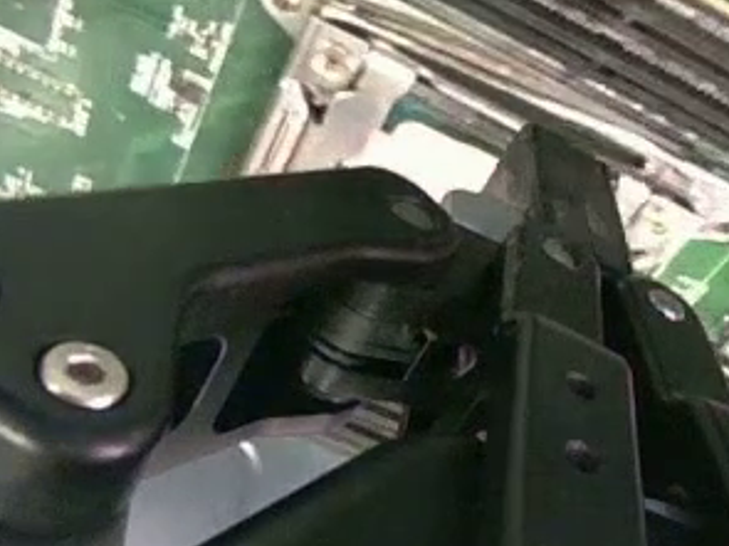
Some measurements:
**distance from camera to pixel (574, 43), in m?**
About 0.168 metres.

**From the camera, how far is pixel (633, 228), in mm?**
I'd estimate 190 millimetres.

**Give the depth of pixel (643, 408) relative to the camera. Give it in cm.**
Depth: 10.8 centimetres.

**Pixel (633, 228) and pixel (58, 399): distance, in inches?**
Estimated: 5.5 inches.

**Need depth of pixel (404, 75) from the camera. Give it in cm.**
Estimated at 17.7 centimetres.

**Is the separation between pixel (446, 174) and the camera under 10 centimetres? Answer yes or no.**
no

